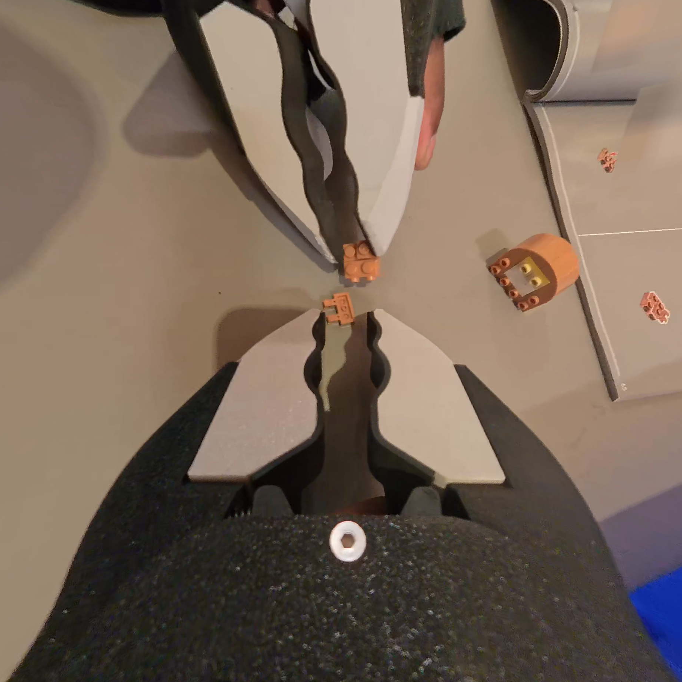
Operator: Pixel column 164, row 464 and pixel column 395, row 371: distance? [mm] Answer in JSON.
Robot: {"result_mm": 63}
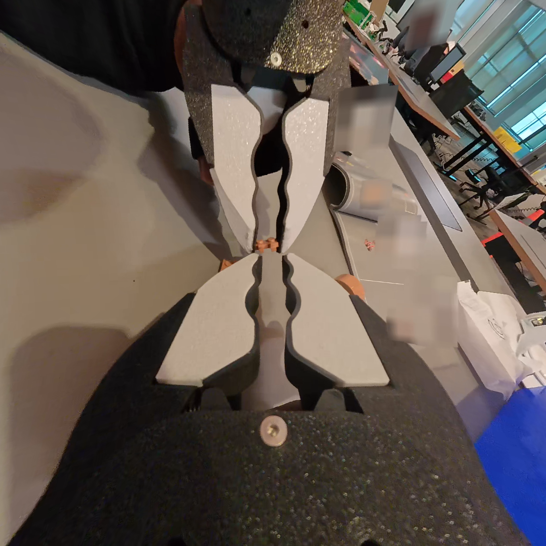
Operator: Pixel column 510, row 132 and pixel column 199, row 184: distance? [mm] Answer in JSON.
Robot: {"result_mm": 7610}
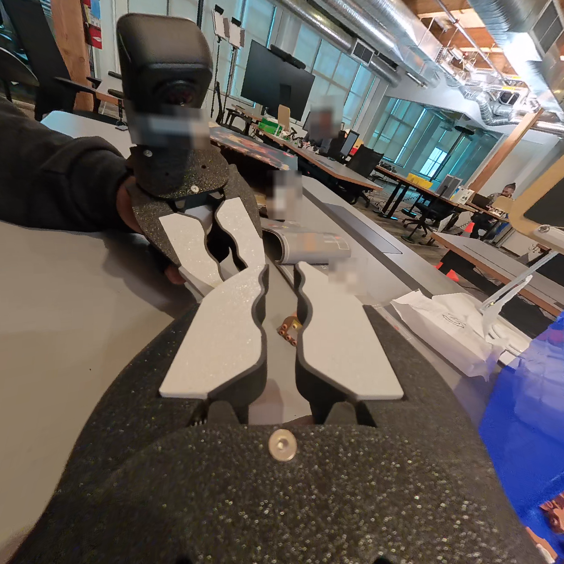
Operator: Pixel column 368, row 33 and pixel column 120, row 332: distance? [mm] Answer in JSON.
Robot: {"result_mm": 6849}
